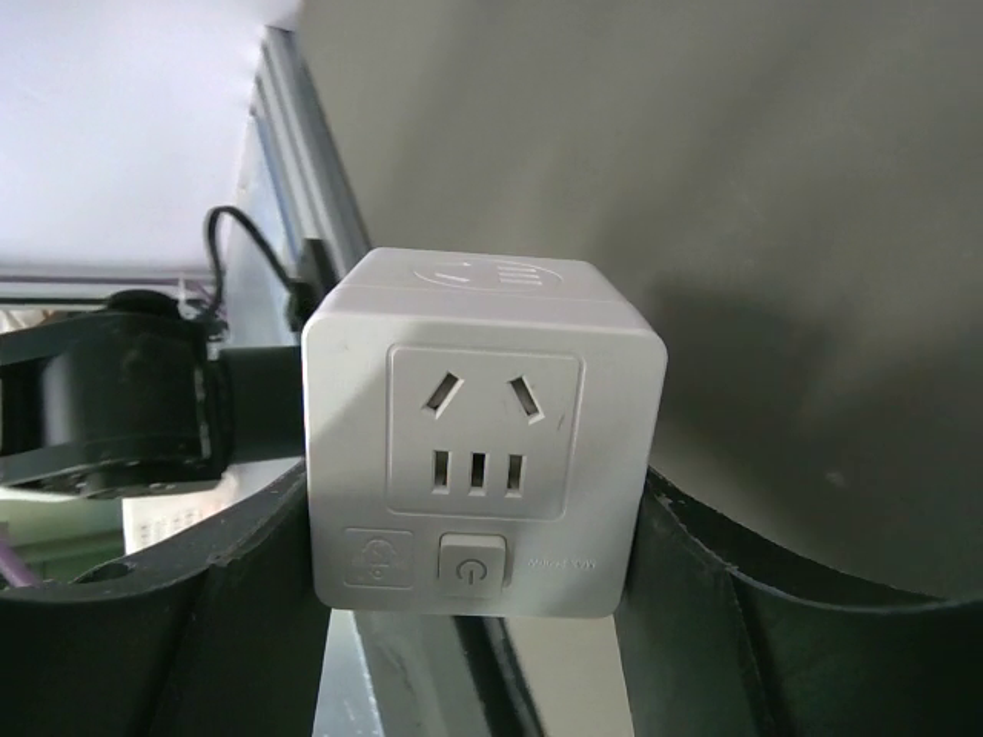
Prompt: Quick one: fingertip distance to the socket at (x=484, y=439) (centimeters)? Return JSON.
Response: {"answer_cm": 5.0}

